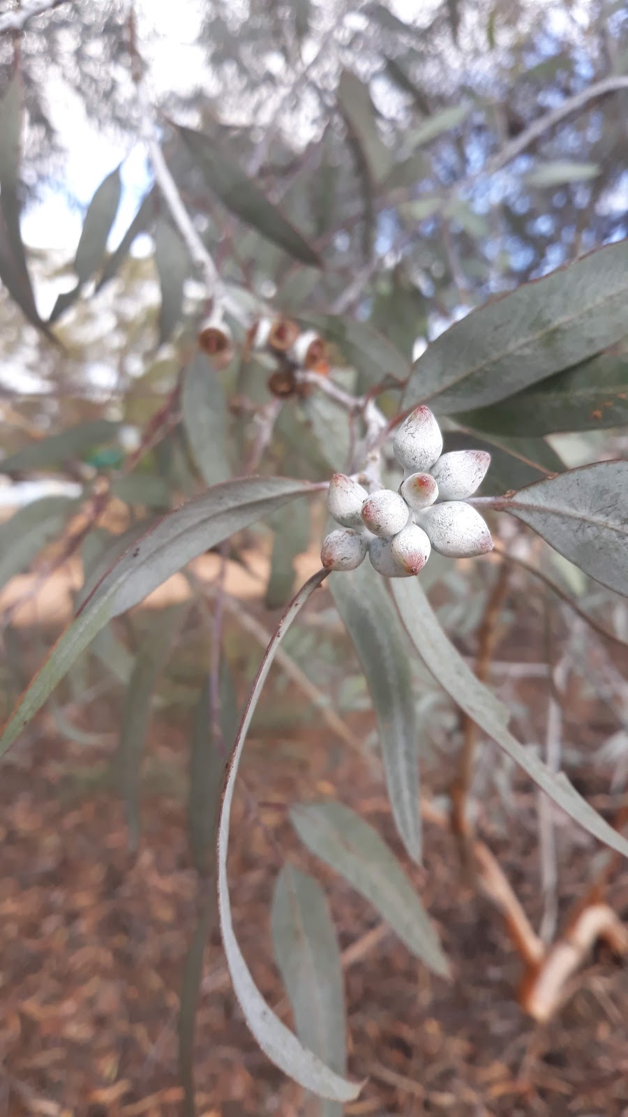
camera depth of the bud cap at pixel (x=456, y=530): 17cm
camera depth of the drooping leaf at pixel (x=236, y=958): 17cm
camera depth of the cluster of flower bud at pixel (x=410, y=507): 18cm
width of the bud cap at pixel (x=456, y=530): 1cm
